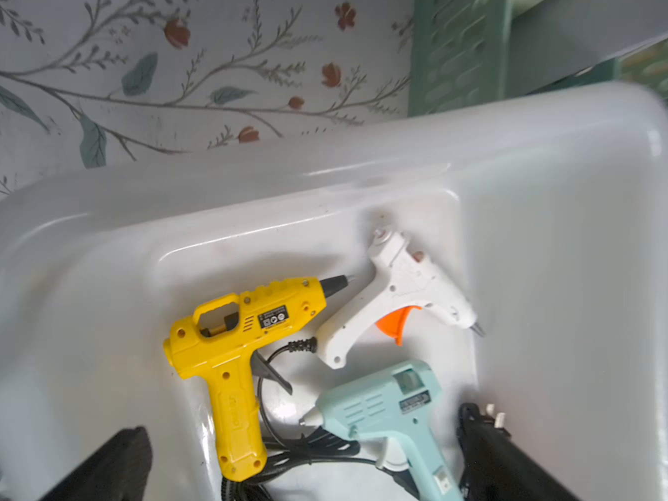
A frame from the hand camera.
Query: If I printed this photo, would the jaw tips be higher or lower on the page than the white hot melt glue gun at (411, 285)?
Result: lower
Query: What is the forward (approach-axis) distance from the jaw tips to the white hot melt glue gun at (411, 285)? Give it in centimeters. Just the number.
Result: 15.1
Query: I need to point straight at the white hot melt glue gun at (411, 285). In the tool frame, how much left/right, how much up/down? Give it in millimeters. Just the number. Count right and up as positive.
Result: (81, -44)
